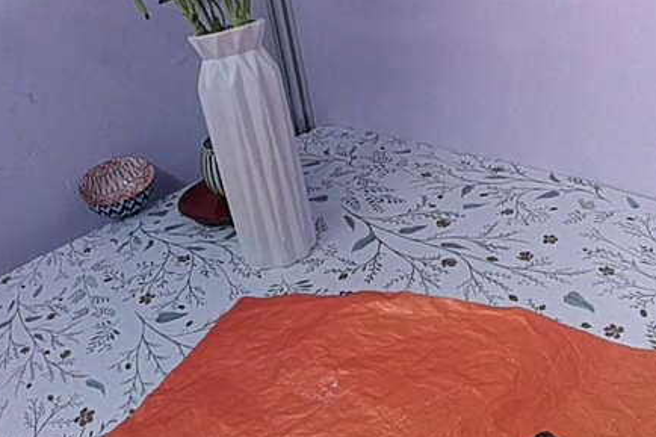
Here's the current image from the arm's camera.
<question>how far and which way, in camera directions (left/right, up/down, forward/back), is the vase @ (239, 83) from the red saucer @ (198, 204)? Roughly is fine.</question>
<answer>3in to the right, 4in up, 9in back.</answer>
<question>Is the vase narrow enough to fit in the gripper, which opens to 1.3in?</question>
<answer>No.</answer>
